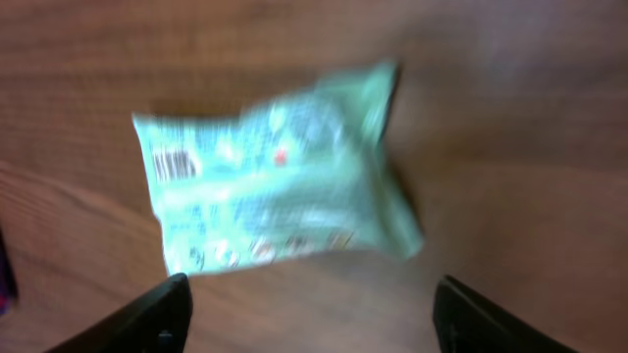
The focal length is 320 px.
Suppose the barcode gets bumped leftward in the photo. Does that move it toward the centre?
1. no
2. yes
1
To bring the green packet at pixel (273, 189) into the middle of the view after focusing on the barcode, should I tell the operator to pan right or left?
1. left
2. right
2
